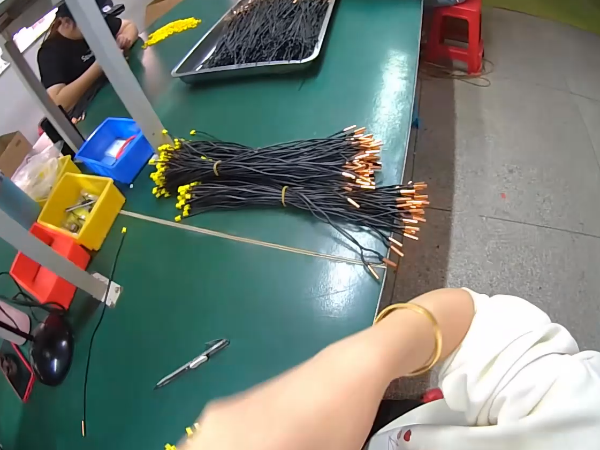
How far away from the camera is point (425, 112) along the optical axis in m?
1.557

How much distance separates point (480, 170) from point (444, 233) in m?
0.381

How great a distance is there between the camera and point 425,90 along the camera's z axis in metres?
1.641

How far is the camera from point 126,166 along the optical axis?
629mm

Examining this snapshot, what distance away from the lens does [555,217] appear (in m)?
1.177

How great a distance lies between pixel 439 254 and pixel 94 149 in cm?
120.4

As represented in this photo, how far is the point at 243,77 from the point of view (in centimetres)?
70.0

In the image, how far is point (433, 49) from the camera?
66.17 inches

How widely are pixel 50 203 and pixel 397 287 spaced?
3.688ft

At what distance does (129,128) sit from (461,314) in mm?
792

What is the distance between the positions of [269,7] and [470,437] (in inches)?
39.88

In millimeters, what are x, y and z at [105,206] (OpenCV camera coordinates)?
(-357, -32, 529)

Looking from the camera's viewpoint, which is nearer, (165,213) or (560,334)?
(560,334)

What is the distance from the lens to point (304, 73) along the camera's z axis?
0.683 meters

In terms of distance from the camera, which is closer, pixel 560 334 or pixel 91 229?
pixel 560 334

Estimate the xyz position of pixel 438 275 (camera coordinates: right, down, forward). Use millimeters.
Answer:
(517, 193, 1151)

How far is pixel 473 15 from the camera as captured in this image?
138.4cm

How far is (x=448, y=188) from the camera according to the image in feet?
4.377

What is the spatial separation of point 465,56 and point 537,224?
1.242 metres

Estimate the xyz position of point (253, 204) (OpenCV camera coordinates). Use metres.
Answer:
(-0.073, -0.032, 0.510)
